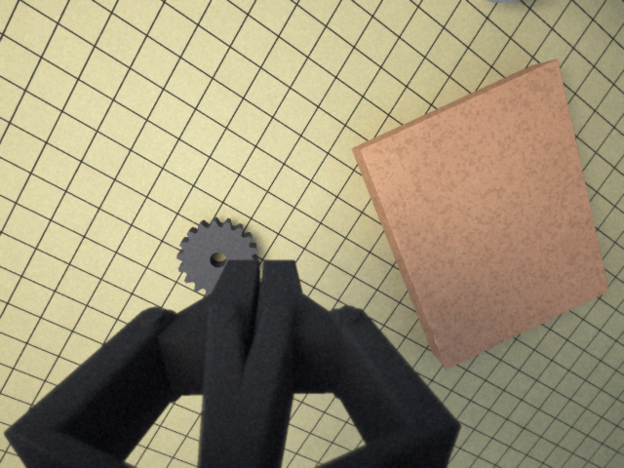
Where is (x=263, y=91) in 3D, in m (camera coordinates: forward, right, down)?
(0.225, -0.028, -0.082)

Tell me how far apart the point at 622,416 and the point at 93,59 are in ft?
1.523

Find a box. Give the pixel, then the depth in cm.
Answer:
(487, 213), 23.8 cm

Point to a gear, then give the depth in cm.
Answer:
(210, 244), 22.9 cm

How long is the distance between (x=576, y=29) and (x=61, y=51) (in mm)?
298

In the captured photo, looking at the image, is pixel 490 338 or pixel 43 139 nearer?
pixel 43 139

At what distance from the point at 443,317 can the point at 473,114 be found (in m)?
0.125

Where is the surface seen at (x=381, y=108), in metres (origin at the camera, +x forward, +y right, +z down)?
(0.237, 0.042, -0.076)

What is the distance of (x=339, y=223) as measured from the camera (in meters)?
0.250

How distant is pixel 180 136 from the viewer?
0.735 ft

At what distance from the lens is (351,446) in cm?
29.4

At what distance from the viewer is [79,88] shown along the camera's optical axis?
211 millimetres

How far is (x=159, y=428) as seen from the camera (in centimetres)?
26.7

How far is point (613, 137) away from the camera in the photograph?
26.4 cm

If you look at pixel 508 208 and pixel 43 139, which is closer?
pixel 43 139

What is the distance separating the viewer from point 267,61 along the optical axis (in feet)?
0.725

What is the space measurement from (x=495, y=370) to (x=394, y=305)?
0.335 ft

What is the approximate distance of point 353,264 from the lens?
10.19 inches
